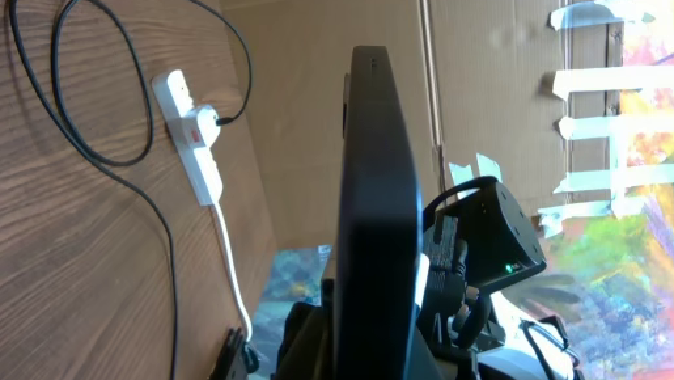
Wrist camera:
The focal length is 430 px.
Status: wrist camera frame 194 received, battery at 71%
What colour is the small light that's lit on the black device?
Green
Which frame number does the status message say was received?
The message says frame 194 was received.
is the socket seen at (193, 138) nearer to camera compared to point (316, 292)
Yes.
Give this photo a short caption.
Power strip and cables beside cardboard
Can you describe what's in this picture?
A tall dark object fills the middle of the view, with a white power strip and black cables on a wood-grain surface to the left, and taped cardboard, black equipment and a multicoloured patterned surface to the right.
